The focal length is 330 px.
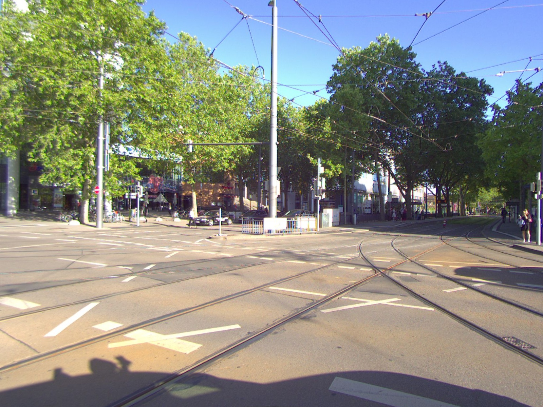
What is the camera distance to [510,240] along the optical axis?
1768 cm

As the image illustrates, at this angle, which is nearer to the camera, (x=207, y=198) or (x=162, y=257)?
(x=162, y=257)

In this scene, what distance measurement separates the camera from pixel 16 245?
13.6 m

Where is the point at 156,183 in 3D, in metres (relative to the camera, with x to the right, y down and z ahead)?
(-22.68, -3.74, 66.22)

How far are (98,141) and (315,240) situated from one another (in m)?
18.3

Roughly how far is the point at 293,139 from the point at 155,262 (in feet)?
140

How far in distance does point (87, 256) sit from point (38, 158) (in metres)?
20.4

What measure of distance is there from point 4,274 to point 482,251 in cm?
1532

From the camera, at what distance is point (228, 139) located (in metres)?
34.6

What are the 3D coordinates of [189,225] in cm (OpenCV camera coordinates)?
(-677, 175, 2762)

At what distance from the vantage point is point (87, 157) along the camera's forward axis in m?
26.8

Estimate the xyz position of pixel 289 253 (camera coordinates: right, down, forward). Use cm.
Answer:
(66, 172, 1192)

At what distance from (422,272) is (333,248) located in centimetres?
535

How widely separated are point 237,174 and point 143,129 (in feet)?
53.0

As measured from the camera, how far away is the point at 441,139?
136 feet

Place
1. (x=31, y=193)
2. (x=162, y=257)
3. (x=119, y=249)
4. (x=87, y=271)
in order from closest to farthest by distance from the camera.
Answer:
1. (x=87, y=271)
2. (x=162, y=257)
3. (x=119, y=249)
4. (x=31, y=193)

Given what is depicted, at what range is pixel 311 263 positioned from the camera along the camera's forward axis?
981 cm

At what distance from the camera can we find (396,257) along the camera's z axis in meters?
11.3

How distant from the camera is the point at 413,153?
134 ft

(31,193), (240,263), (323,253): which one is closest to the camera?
(240,263)

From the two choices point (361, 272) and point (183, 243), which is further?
point (183, 243)

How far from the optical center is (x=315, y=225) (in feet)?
75.7

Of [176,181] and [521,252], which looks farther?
[176,181]
